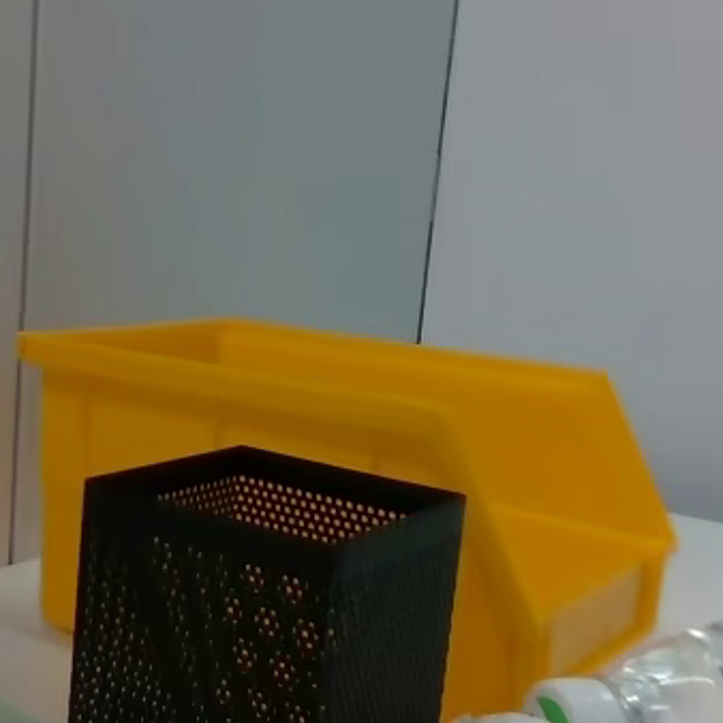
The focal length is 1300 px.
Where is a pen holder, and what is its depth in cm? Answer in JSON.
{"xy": [262, 696], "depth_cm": 29.5}
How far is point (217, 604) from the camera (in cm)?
29.8
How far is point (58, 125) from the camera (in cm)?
57.9
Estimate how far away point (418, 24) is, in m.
0.839
